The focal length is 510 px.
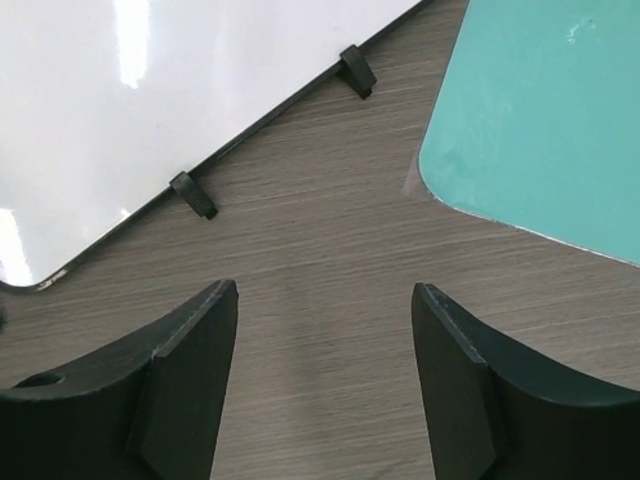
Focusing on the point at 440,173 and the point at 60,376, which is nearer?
the point at 60,376

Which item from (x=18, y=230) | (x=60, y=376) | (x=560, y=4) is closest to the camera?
(x=60, y=376)

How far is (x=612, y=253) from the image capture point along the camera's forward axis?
1.078 feet

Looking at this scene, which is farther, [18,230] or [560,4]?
[560,4]

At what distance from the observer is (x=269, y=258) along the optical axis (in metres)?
0.345

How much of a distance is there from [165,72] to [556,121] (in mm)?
271

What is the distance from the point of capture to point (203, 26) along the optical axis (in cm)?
31.4

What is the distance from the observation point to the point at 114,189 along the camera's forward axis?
32.9 centimetres

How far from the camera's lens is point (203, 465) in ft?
0.386

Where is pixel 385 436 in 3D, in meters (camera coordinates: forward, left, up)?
(0.309, -0.040, -0.121)

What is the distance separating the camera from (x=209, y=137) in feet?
1.102

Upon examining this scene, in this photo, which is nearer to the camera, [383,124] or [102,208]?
[102,208]

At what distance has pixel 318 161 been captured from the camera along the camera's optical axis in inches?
14.27

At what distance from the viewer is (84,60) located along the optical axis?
306 mm

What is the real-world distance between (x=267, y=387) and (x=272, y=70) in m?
0.206

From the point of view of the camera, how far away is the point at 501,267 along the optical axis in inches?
13.08

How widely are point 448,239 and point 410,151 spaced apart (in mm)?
69

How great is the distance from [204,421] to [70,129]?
25.9 centimetres

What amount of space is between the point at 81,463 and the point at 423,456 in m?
0.280

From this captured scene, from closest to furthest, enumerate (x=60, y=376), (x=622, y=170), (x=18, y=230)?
(x=60, y=376), (x=18, y=230), (x=622, y=170)

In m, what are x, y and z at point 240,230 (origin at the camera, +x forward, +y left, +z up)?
(0.352, 0.055, 0.007)

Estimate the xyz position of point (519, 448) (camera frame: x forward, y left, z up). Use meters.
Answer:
(0.067, -0.027, -0.028)

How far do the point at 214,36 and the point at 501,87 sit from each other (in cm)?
20.7
